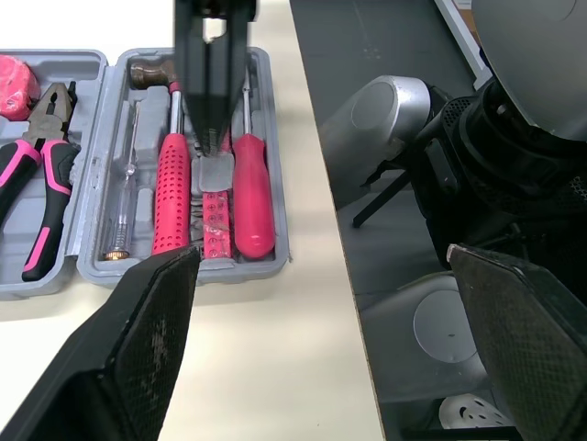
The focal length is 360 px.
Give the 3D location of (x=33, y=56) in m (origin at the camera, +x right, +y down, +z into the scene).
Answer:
(-0.204, -0.127, 0.273)

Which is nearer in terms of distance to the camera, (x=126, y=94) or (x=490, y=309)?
(x=490, y=309)

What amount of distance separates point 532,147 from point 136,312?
28.0 cm

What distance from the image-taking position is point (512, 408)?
7.5 cm

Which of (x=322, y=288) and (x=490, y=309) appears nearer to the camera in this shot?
(x=490, y=309)

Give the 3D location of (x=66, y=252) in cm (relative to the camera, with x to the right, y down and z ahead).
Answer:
(-12.9, 1.8, 19.8)

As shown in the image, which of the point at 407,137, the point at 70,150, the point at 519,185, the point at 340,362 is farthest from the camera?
the point at 407,137

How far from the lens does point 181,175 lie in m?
0.23

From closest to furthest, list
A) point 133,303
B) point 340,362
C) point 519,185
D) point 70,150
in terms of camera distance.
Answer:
point 133,303
point 340,362
point 70,150
point 519,185

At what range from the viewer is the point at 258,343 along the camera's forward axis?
20.6cm

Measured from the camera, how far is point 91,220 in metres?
0.21

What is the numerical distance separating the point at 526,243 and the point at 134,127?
12.46 inches

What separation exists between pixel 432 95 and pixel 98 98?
0.31 metres

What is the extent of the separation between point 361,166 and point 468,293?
33.1 centimetres

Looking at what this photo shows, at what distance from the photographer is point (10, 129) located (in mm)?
245

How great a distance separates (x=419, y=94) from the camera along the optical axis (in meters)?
0.38

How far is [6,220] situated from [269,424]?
0.649 ft

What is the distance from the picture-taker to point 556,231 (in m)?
0.29

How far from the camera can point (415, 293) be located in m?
0.30

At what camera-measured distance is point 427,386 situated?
11.10 inches

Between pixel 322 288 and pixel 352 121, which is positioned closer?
pixel 322 288

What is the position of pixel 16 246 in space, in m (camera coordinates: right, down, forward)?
(-0.168, 0.016, 0.212)

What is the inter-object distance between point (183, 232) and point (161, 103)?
0.11 metres
